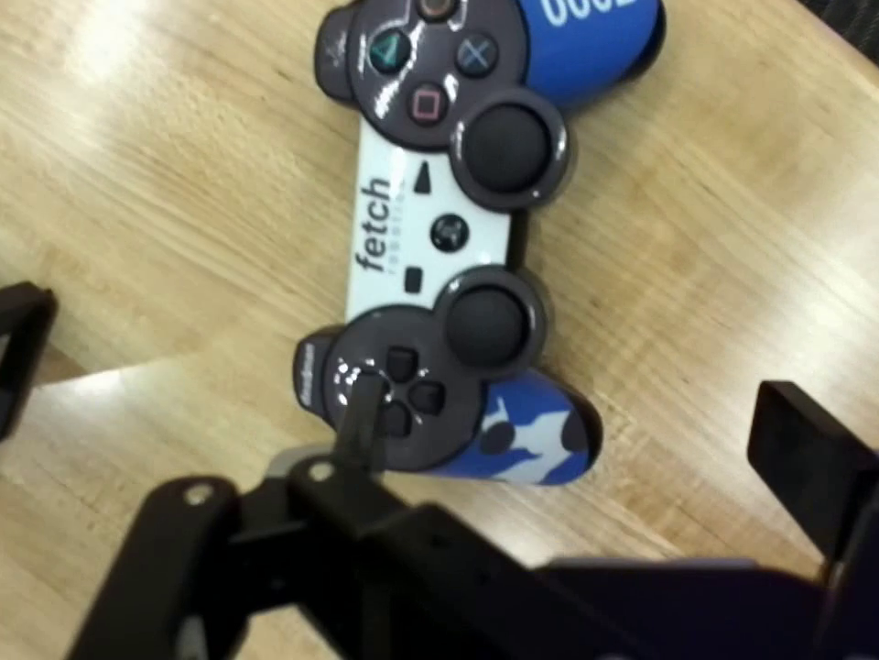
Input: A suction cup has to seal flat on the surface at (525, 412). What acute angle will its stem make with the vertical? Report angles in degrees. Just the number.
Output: 37
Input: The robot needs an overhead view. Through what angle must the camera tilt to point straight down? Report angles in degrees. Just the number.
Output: 12
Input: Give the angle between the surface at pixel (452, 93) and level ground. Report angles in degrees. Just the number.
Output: 9
